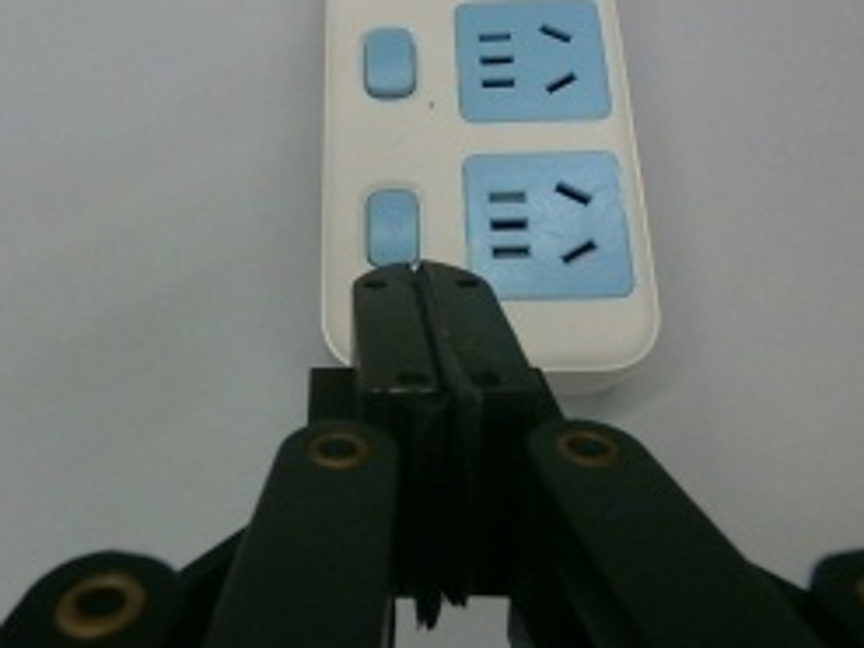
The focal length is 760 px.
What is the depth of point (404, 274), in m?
0.126
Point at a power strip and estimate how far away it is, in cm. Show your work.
Location: (480, 141)
Edges: (327, 122), (631, 122)
Size in pixels = 631 − 327 = 304 px
Real size ≈ 6.9 cm
Depth = focal length × real size / size in pixels = 760 × 6.9 / 304 = 17.2 cm
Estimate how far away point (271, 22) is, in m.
0.225
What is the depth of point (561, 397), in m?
0.180
